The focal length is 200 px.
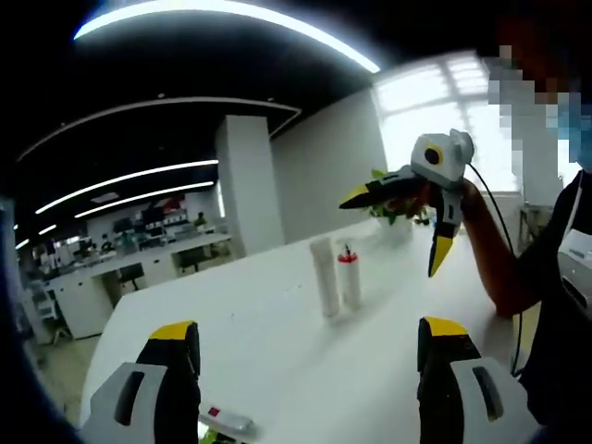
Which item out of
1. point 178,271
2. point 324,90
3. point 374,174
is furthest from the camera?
point 324,90

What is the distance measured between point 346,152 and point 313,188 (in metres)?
0.952

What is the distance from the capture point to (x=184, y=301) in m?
0.580

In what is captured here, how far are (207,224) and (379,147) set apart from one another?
14.721ft

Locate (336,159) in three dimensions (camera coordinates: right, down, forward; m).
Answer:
(0.493, -1.177, 2.931)

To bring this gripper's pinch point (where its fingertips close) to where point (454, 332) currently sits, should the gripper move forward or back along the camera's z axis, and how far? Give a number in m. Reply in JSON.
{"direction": "back", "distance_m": 0.062}

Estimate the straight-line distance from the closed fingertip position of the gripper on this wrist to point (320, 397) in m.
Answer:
0.200

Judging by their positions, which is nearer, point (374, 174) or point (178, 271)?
point (374, 174)

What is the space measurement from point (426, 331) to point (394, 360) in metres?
0.247

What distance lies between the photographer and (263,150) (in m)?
2.846

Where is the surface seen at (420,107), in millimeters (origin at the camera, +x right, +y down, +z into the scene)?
(1432, -1567, 1747)

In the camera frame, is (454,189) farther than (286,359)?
No

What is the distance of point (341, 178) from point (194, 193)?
3.890 meters

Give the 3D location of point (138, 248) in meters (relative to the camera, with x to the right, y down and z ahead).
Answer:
(-4.264, 0.368, 3.660)

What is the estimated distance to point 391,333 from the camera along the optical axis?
0.315 m

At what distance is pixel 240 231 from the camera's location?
2740 millimetres

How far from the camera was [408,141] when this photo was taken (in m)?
2.033

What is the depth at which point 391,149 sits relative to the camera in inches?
88.35

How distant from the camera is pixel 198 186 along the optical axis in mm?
5066

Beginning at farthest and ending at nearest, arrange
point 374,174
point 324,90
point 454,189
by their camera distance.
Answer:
point 324,90 > point 374,174 > point 454,189

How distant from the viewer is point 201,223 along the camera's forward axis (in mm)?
4709

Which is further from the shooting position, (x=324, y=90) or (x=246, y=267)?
(x=324, y=90)

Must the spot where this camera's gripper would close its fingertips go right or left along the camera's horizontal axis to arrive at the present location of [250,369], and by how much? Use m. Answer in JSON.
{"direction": "left", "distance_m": 0.094}

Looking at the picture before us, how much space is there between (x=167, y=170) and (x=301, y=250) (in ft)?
16.595

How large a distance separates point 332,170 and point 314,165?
0.415 m

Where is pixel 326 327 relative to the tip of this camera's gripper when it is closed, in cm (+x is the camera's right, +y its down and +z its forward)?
(4.7, 14.9, 25.7)

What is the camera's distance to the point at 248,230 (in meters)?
2.804
